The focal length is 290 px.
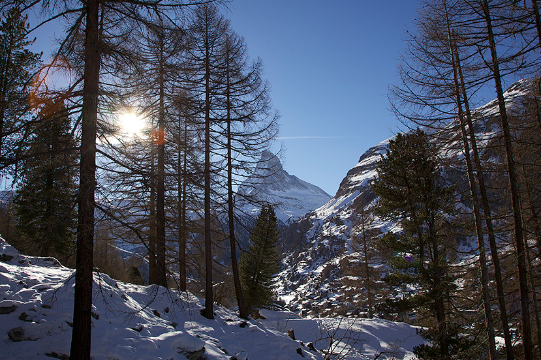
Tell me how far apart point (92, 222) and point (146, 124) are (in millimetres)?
5607

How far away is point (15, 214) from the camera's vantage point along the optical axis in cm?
1595

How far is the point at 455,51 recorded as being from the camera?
30.0 feet

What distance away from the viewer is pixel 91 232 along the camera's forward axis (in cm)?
484

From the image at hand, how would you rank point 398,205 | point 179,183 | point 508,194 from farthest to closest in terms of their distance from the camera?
point 398,205
point 508,194
point 179,183

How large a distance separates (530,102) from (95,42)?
11.7m

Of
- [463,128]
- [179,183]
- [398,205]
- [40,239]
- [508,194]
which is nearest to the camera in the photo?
[40,239]

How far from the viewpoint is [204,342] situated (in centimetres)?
784

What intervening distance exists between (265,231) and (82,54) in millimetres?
19636

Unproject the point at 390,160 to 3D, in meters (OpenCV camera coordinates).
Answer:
(5.34, -0.84, 13.03)

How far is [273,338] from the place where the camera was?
10.3 m

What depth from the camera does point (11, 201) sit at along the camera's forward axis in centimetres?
478

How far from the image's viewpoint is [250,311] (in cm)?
2229

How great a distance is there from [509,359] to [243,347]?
24.2ft

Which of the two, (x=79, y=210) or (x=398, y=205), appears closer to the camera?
(x=79, y=210)

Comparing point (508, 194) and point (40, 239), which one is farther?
point (508, 194)

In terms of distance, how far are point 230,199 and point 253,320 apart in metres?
5.61

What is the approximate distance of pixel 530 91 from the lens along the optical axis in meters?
8.92

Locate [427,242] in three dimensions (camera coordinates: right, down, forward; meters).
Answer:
(6.26, 2.53, 11.61)

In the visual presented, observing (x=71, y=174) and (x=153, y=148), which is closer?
(x=71, y=174)

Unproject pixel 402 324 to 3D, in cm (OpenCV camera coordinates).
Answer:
(859, 948, 1881)

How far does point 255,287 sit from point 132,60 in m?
20.8

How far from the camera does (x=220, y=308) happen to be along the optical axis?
13280 millimetres
